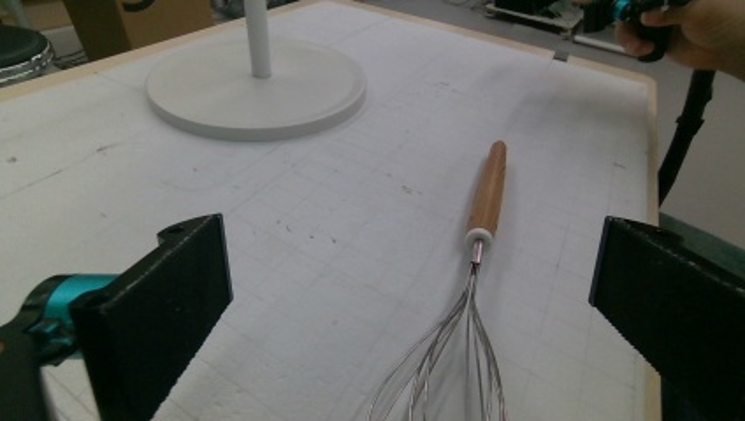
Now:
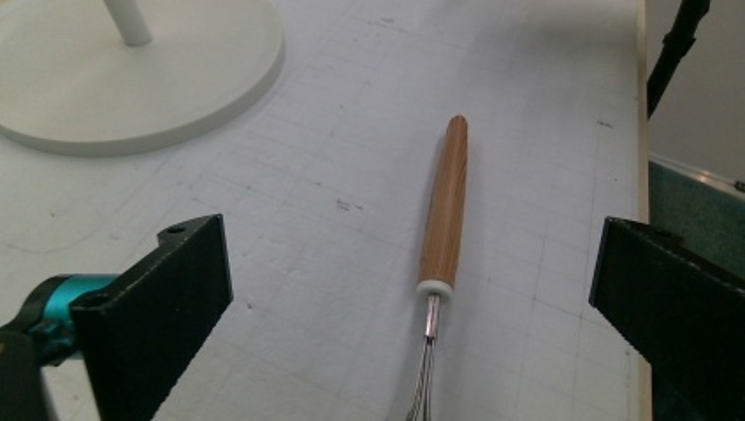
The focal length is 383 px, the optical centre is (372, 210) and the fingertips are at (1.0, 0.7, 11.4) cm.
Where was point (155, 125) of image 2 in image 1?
[272, 123]
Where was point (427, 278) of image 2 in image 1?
[474, 227]
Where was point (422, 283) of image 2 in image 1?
[470, 231]
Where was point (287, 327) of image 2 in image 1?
[362, 256]
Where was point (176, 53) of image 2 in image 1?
[287, 85]
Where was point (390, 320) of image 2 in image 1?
[442, 263]
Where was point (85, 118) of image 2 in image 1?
[223, 114]
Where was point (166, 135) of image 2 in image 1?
[278, 131]
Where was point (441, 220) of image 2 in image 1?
[485, 196]
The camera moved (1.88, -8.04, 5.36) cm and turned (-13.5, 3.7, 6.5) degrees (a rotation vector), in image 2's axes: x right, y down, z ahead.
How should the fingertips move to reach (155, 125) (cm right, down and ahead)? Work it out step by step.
In image 1: (272, 123)
Lens distortion: small
With the camera's turn undone = (272, 123) rotated by (13.5, -3.7, -6.5) degrees = (220, 33)
Disparity in y = 33 - 125 = -92 px
Pixels from centre = 33 - 210 = -177 px
Depth = (focal length * move down - pixels from centre * move ahead) / disparity = (383 * (-8.04) - (-177) * 5.36) / (-92) = (-3079.32 - (-948.72)) / (-92) = -2130.6 / (-92) = 23.2 cm
Right of the camera ~ -13.3 cm
Down from the camera ~ -5.2 cm
Offset = (right, down, depth) - fingertips = (-13.3, -5.2, 23.2) - (1.0, 0.7, 11.4) = (-14.3, -5.9, 11.8) cm
Between the fingers? no
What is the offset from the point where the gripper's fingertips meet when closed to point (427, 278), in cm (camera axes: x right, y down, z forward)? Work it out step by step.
In image 1: (474, 227)
Lens distortion: small
With the camera's turn undone = (474, 227) rotated by (13.5, -3.7, -6.5) degrees = (446, 126)
Disparity in y = 126 - 278 = -152 px
Pixels from centre = 126 - 210 = -84 px
Depth = (focal length * move down - pixels from centre * move ahead) / disparity = (383 * (-8.04) - (-84) * 5.36) / (-152) = (-3079.32 - (-450.24)) / (-152) = -2629.08 / (-152) = 17.3 cm
Right of the camera = (x - centre x) * depth / focal length = (427 - 372) * 17.3 / 383 = 2.5 cm
Down from the camera = (y - centre y) * depth / focal length = (278 - 210) * 17.3 / 383 = 3.1 cm
Offset = (right, down, depth) - fingertips = (2.5, 3.1, 17.3) - (1.0, 0.7, 11.4) = (1.5, 2.4, 5.9) cm
Between the fingers? no
